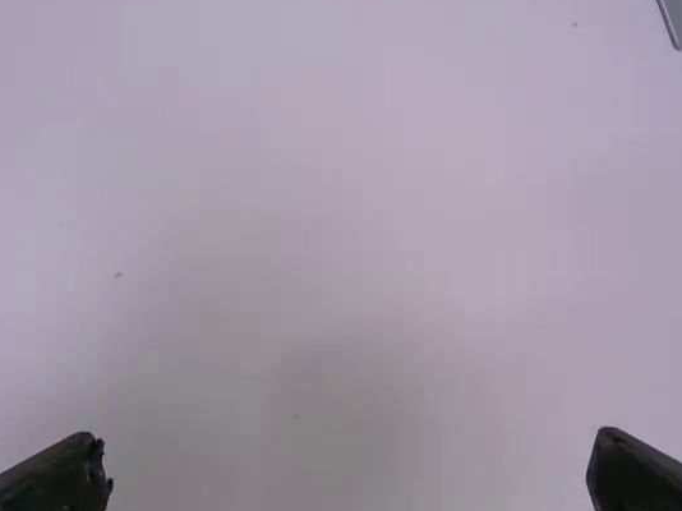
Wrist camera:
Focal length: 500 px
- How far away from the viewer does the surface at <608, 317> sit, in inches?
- around 8 inches
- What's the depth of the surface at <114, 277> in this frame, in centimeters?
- around 14 centimeters
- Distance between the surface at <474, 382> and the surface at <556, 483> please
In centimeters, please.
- around 6 centimeters
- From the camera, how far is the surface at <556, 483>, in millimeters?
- around 190 millimeters
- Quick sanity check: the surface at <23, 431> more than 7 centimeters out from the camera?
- yes
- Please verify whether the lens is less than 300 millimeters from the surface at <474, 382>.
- yes
